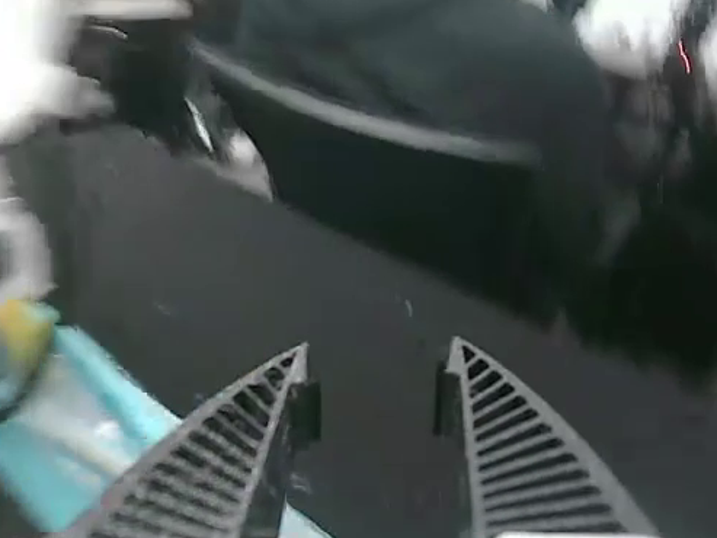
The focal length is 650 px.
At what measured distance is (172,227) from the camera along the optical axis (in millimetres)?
540

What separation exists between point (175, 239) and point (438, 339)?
8.85 inches

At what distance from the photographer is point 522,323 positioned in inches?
18.84

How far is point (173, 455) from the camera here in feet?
0.314

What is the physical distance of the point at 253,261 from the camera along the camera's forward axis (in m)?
0.512

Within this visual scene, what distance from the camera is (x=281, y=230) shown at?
0.551 m

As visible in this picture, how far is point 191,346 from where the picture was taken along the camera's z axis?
431 mm

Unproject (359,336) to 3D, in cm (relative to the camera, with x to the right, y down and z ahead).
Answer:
(0.1, 4.7, 45.2)

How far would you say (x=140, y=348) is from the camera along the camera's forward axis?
42.6cm

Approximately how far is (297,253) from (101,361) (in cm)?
17.3

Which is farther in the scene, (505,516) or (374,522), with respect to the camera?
(374,522)

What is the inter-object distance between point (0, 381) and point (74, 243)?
17.0cm

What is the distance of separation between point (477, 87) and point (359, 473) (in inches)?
14.56

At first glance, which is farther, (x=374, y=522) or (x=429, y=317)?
(x=429, y=317)

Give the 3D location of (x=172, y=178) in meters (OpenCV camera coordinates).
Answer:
(-0.168, -0.083, 0.603)

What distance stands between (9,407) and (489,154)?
0.420m

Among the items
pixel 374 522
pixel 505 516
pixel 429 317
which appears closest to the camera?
pixel 505 516

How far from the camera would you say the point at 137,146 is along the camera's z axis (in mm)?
647

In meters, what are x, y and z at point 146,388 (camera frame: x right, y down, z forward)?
(-0.126, 0.071, 0.400)

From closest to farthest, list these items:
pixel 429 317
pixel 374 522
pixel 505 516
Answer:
pixel 505 516 < pixel 374 522 < pixel 429 317

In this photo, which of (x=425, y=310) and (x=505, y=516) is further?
(x=425, y=310)

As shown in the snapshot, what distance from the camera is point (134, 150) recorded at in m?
0.638

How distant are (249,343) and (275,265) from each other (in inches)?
3.55
